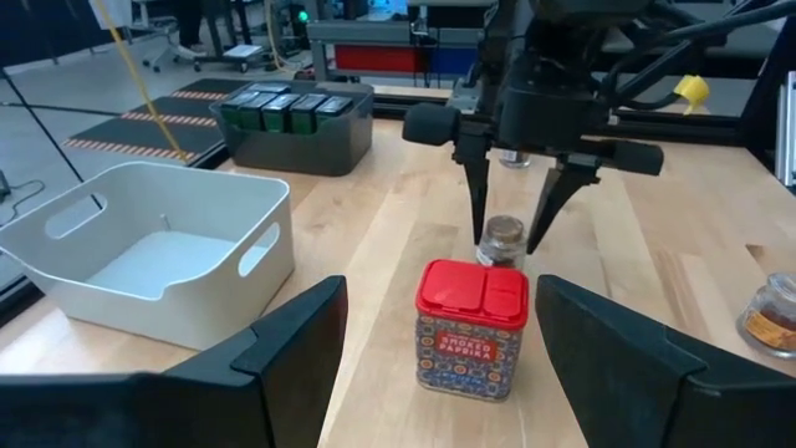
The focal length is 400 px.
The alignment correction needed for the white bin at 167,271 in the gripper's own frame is 233 mm to the left and 113 mm down.
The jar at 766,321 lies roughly 312 mm from the fingertips.
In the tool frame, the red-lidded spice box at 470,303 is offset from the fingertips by 30 mm to the right, 65 mm down and 108 mm forward.
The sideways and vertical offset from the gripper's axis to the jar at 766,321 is 252 mm to the right and 106 mm down.
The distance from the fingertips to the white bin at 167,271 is 357 mm.
